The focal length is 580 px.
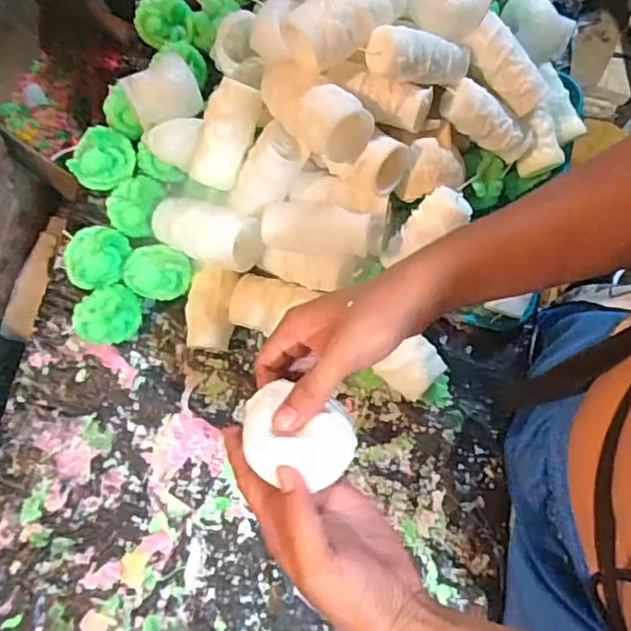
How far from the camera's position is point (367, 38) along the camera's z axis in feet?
1.796

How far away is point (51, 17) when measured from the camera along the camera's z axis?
4.475ft

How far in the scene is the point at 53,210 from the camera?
1.434 m

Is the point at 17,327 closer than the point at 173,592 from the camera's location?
No

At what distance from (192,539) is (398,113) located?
1.660ft

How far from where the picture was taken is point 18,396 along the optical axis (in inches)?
27.96

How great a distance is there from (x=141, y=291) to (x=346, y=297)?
359 millimetres

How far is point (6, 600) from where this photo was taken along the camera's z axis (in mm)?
668

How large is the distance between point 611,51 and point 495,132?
0.668 meters

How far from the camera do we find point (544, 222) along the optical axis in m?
0.385

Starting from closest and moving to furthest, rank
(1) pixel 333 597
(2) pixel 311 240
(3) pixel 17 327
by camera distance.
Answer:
1. (1) pixel 333 597
2. (2) pixel 311 240
3. (3) pixel 17 327

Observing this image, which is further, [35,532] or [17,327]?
[17,327]

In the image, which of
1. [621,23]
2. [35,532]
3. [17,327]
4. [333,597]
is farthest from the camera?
[17,327]

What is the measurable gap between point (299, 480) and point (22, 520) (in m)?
0.455

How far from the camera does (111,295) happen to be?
67.3 centimetres

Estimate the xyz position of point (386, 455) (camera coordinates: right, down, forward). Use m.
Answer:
(0.083, 0.156, 0.666)

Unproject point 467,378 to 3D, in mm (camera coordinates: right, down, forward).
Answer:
(176, 72, 663)

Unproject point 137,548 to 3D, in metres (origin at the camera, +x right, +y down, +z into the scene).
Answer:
(-0.188, 0.249, 0.671)

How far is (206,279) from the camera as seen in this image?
680 mm

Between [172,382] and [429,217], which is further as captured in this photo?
[172,382]

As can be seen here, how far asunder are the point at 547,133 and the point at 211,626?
2.155 ft

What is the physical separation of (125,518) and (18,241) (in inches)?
36.49

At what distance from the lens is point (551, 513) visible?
0.486 meters
